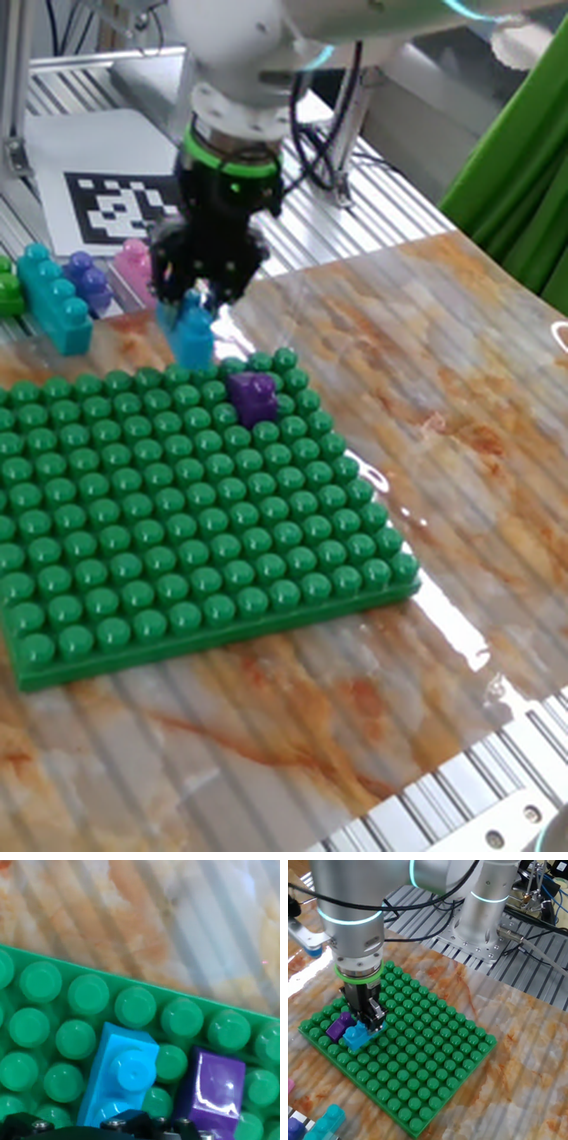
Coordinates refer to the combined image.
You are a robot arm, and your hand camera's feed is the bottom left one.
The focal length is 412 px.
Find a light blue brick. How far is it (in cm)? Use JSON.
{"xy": [117, 1073], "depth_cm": 23.6}
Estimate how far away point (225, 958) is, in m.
0.304
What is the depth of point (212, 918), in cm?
29.9
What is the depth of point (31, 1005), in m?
0.275
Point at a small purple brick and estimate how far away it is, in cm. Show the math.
Position in the image: (214, 1090)
Edge pixels: (174, 1104), (240, 1110)
Size in pixels = sqrt((240 - 174)^2 + (1110 - 1104)^2) = 66 px
True size: about 4.1 cm
Depth = focal length * true size / size in pixels = 412 * 4.1 / 66 = 25.6 cm
